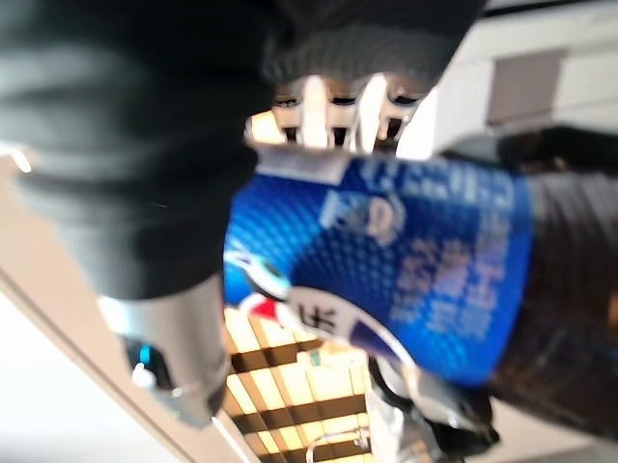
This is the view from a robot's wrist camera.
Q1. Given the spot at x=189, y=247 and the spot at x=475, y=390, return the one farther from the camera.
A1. spot at x=475, y=390

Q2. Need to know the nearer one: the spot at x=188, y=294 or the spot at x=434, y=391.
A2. spot at x=188, y=294

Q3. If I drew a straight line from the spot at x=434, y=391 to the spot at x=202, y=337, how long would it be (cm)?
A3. 6.9

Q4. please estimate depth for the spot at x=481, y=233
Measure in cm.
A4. 8.1

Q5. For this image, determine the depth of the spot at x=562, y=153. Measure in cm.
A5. 10.2

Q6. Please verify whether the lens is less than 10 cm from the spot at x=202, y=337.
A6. yes

